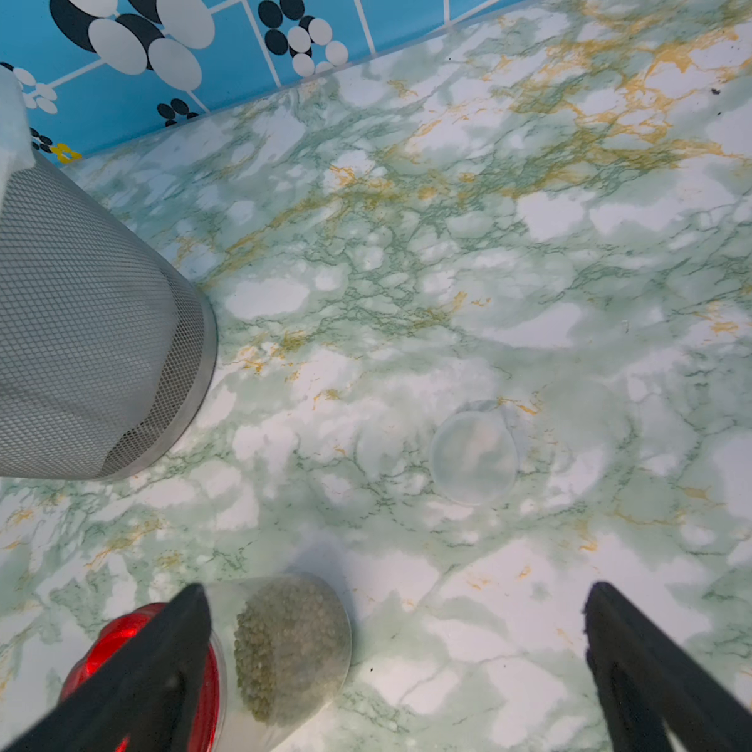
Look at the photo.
> If the gripper moves 70 millimeters in the direction it points, is it still short of the bin located at (74, 339), or not?
Options: No | Yes
Yes
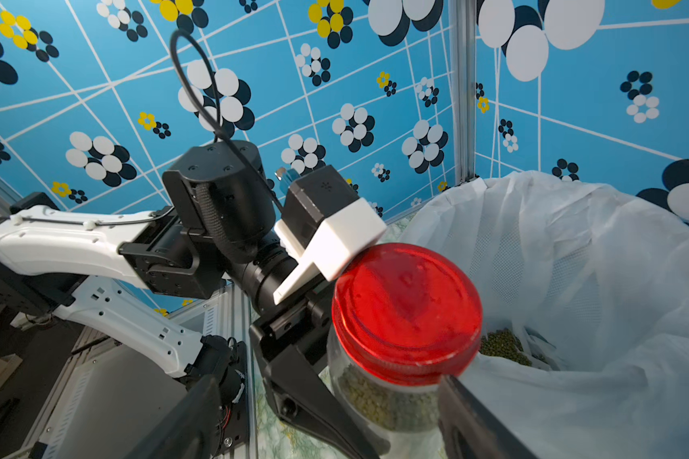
> If the gripper moves 40 millimeters in the direction it points, is it still short of the glossy red screw lid located at (406, 309), or not?
Options: Yes | No
No
